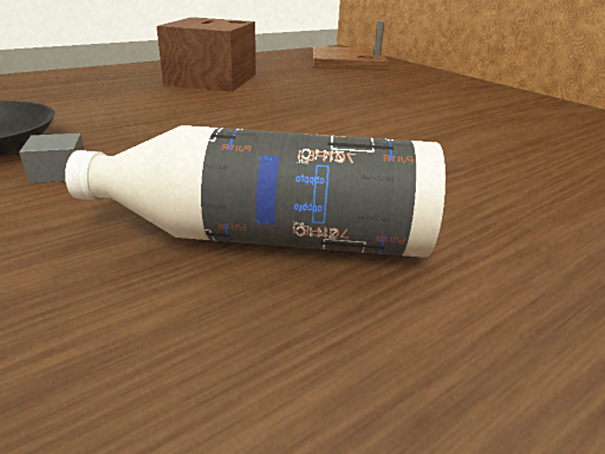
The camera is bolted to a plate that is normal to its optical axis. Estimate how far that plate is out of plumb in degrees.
31

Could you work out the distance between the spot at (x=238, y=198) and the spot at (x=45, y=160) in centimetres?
18.7

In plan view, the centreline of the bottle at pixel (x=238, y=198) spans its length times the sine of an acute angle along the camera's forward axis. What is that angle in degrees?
5

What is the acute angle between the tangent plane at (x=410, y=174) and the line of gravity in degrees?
49

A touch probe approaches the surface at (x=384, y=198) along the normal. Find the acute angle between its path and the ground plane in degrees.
26

